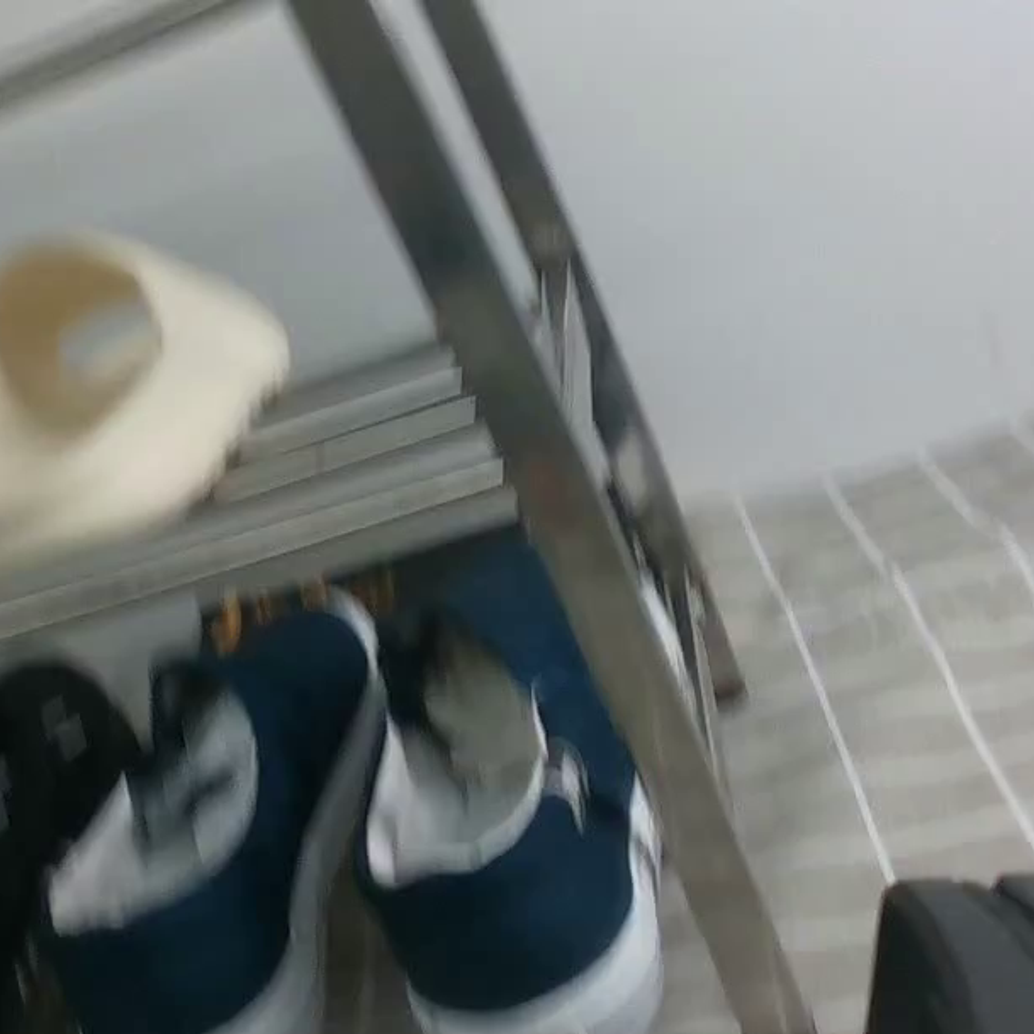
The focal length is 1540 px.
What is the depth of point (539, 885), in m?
0.411
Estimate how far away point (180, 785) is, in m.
0.563
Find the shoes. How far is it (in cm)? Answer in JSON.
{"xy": [221, 882], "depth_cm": 45.4}
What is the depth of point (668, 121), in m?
0.713
